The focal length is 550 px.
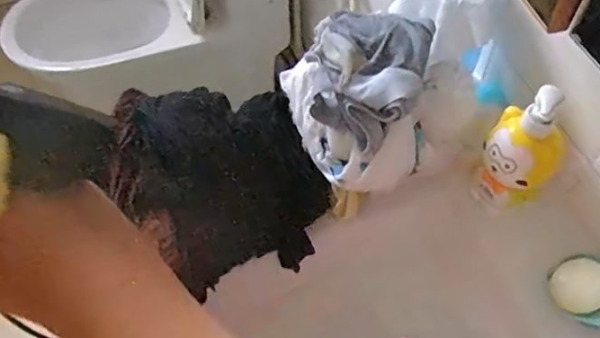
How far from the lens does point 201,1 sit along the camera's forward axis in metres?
1.296

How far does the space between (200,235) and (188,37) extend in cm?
83.7

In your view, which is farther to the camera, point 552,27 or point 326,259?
point 326,259

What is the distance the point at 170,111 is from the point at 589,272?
0.475 meters

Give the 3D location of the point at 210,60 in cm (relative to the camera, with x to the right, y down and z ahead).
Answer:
(-22.6, -27.5, 142.4)

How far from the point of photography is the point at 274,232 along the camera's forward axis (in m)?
0.674

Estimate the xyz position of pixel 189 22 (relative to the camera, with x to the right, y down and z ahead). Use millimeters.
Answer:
(-261, -350, 1337)

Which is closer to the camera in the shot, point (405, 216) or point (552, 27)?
point (552, 27)

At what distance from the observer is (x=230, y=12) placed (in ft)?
4.316

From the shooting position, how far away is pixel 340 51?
0.540m

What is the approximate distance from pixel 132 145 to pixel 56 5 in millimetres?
952

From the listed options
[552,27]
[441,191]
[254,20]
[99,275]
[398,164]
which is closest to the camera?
[99,275]

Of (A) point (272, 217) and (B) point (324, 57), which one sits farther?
(A) point (272, 217)

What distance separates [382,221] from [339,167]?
0.108m

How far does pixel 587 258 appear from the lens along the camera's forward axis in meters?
0.565

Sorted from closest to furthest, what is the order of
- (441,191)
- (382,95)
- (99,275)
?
(99,275)
(382,95)
(441,191)

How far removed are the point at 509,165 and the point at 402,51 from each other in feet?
0.545

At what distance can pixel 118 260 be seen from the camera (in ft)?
1.000

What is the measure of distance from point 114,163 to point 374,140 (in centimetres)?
26.9

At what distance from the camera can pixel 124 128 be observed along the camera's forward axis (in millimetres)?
587

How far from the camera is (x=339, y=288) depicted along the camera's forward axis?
66.6 centimetres

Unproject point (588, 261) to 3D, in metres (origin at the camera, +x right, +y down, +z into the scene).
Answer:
(0.305, 0.098, 0.564)

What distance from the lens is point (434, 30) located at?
0.609 meters
